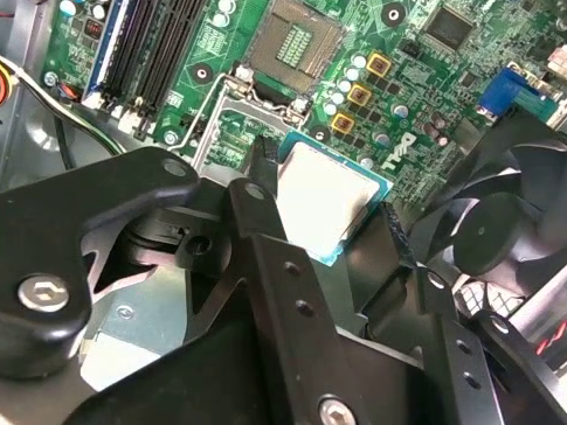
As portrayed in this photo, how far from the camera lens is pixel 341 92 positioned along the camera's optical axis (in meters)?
0.259

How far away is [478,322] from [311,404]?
0.068 m

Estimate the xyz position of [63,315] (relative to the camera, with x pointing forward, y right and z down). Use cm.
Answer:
(6.2, -3.0, 1.4)

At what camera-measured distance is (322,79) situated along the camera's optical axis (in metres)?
0.256

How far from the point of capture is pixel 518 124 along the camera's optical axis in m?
0.200

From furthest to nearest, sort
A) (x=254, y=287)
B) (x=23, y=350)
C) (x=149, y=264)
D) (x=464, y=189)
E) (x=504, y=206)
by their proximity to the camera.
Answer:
(x=464, y=189) → (x=504, y=206) → (x=149, y=264) → (x=254, y=287) → (x=23, y=350)

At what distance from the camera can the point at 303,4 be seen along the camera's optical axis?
23.7 centimetres

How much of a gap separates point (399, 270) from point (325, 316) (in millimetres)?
51

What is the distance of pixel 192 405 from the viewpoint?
0.062 metres

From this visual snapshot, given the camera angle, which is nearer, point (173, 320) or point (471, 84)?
point (173, 320)

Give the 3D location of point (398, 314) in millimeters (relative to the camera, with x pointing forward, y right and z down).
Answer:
(116, 29, 26)

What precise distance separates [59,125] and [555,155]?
0.874 ft

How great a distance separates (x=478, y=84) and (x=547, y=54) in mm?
36

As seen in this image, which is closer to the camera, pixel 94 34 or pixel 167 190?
pixel 167 190

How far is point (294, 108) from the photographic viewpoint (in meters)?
0.263

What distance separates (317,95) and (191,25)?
0.251ft

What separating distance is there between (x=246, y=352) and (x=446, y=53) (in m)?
0.224

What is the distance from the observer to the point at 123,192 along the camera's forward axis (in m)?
0.092

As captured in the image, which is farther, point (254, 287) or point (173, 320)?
point (173, 320)

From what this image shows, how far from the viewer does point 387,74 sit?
0.832 feet

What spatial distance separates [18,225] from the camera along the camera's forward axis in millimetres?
72

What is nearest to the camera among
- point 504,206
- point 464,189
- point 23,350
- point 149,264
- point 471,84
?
point 23,350

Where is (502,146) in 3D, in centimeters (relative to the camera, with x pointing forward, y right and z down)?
(21.0, 10.0, -3.0)
